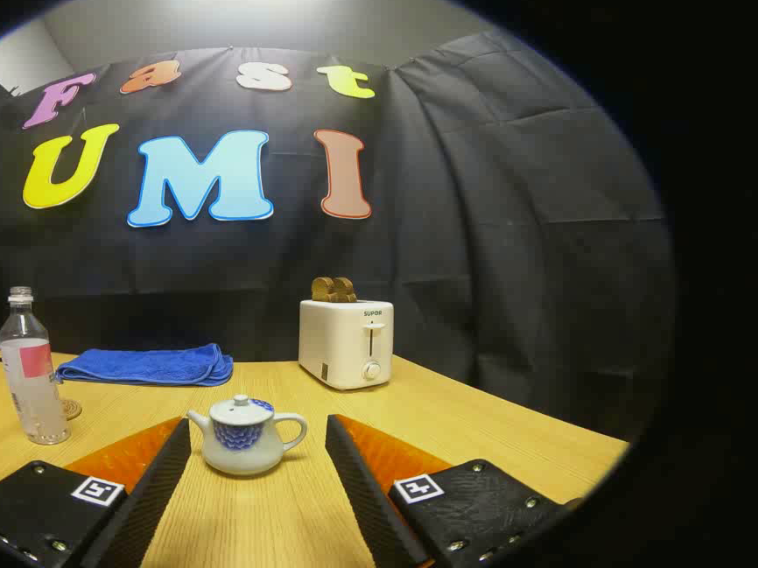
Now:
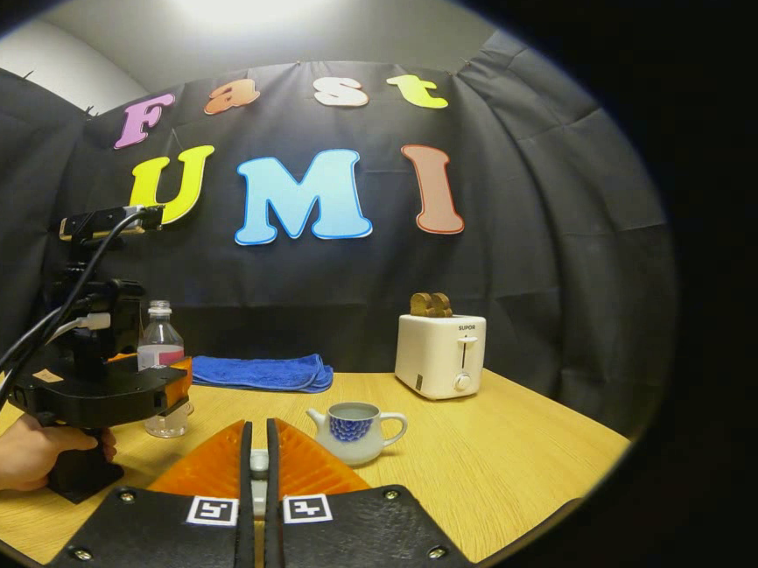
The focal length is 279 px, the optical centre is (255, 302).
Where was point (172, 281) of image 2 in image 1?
[60, 267]
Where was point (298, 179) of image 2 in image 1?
[201, 159]
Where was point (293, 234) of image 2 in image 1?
[189, 215]
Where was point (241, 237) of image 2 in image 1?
[133, 218]
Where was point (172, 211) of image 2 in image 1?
[65, 192]
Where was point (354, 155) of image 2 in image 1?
[264, 136]
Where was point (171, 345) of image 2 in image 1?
[34, 338]
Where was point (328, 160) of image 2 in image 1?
[235, 140]
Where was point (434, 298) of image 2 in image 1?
[337, 282]
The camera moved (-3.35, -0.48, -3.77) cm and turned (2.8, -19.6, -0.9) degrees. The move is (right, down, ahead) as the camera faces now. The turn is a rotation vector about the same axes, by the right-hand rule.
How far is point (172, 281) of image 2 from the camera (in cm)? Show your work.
Match in image 1: (60, 267)
Lens distortion: too large to triangulate
Depth by eye ≈ 77.4 cm
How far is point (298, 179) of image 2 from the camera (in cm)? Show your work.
Match in image 1: (201, 159)
Lens distortion: too large to triangulate
Depth by eye ≈ 69.8 cm
